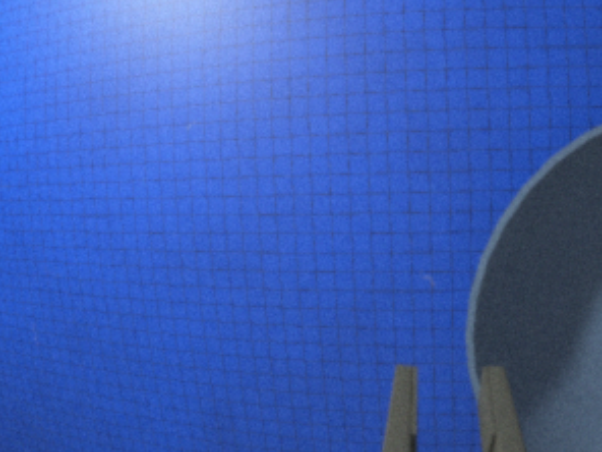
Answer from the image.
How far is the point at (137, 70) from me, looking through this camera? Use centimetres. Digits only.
29.5
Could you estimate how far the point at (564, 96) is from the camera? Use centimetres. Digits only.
22.9
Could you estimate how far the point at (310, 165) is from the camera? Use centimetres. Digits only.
27.1
